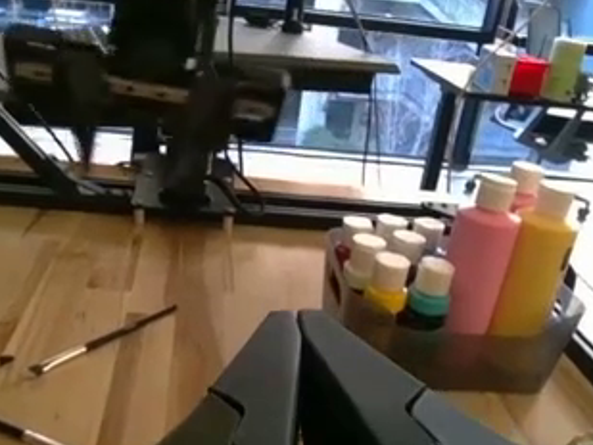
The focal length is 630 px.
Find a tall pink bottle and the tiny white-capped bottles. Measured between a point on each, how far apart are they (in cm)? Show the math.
Tall pink bottle: pixel (482, 265), depth ≈ 48.7 cm
Tiny white-capped bottles: pixel (390, 257), depth ≈ 48.8 cm
Offset across the image ≈ 7.2 cm
Depth offset = 48.8 - 48.7 = 0.1 cm
Distance = sqrt(offset across the image^2 + depth offset^2) = sqrt(7.2^2 + 0.1^2) = 7.2 cm
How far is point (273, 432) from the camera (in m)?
0.064
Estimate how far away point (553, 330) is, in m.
0.488
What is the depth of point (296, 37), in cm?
144.2
